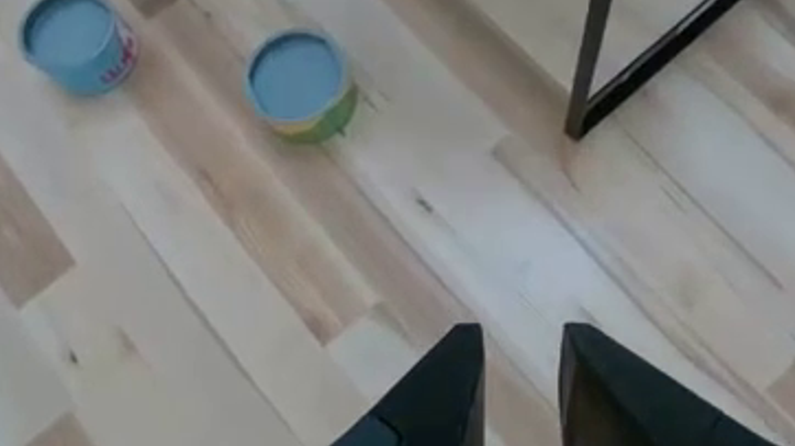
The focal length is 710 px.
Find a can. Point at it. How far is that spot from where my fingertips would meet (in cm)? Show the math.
Where the fingertips would meet: pixel (526, 359), depth ≈ 10.9 cm
Can: pixel (75, 34), depth ≈ 46.9 cm
Forward = object depth − fingertip depth = 46.9 − 10.9 = 36.0 cm
Right of the fingertips ≈ -26.6 cm
Down from the fingertips ≈ -15.5 cm
Straight-line distance = √(forward² + right² + down²) = √(36.0² + (-26.6)² + (-15.5)²) = 47.4 cm
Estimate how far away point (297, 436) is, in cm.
41.3
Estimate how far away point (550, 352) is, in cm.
41.7
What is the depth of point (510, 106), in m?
0.462
